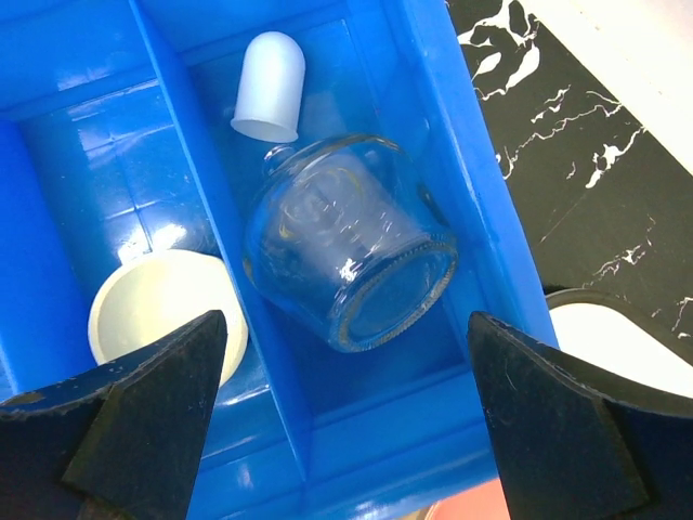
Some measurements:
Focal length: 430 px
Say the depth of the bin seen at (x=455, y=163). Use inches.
In camera coordinates, the bin seen at (x=455, y=163) has a depth of 5.2 in.
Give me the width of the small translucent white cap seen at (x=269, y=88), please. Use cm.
The estimated width of the small translucent white cap seen at (x=269, y=88) is 2.7 cm.
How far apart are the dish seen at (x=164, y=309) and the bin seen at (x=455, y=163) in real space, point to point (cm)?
As the crow flies, the dish seen at (x=164, y=309) to the bin seen at (x=455, y=163) is 13.6 cm.
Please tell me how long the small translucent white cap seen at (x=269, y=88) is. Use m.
Along its longest axis, the small translucent white cap seen at (x=269, y=88) measures 0.045 m.
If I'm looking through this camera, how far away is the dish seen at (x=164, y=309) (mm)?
The camera is separated from the dish seen at (x=164, y=309) by 185 mm.
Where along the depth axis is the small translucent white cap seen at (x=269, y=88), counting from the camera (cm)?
The depth of the small translucent white cap seen at (x=269, y=88) is 17.6 cm.
